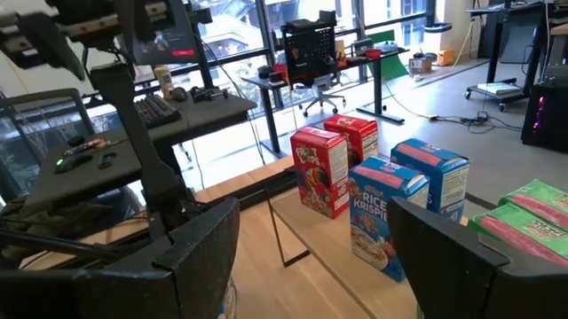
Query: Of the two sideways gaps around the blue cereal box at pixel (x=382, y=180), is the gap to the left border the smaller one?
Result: No
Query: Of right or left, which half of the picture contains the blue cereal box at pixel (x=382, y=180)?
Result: Right
